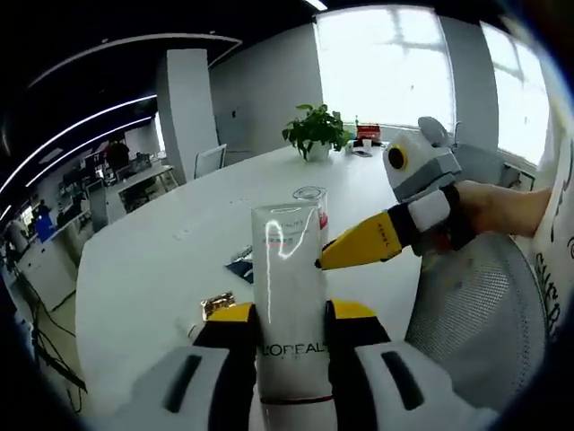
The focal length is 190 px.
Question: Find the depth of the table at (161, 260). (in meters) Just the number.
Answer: 0.397

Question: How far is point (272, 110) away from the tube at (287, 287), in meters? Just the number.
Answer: 3.115

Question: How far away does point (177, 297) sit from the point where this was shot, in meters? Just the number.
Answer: 0.295

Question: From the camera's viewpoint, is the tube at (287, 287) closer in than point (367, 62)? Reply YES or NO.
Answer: YES

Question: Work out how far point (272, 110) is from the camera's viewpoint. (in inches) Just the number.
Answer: 106.2

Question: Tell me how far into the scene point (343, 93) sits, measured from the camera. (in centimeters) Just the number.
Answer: 206.9

